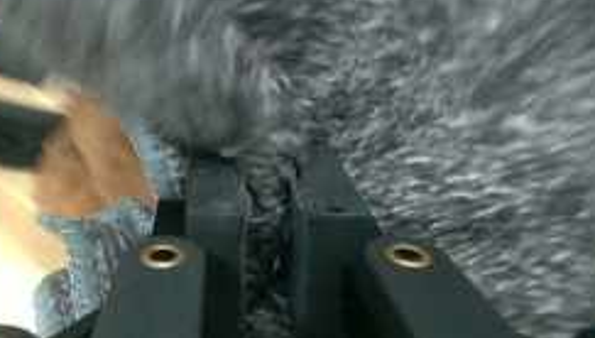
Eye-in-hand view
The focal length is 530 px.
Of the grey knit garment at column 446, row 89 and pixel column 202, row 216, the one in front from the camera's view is pixel column 202, row 216.
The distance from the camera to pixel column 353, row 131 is 13.4 centimetres.
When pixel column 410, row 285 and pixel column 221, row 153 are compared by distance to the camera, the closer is pixel column 410, row 285.
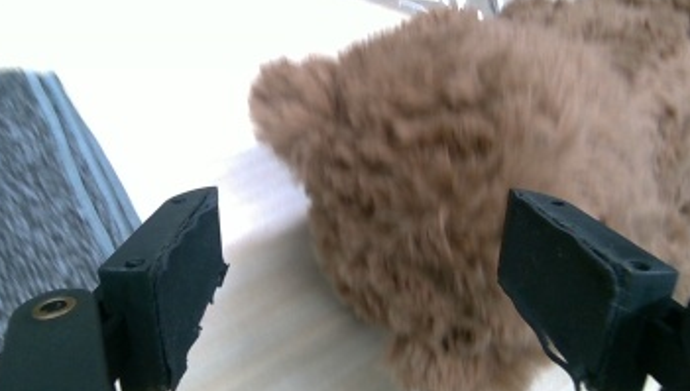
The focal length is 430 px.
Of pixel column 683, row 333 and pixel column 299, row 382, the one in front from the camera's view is pixel column 683, row 333.
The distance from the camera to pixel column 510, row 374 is 14.5 centimetres.
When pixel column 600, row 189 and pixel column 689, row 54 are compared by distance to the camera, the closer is pixel column 600, row 189.
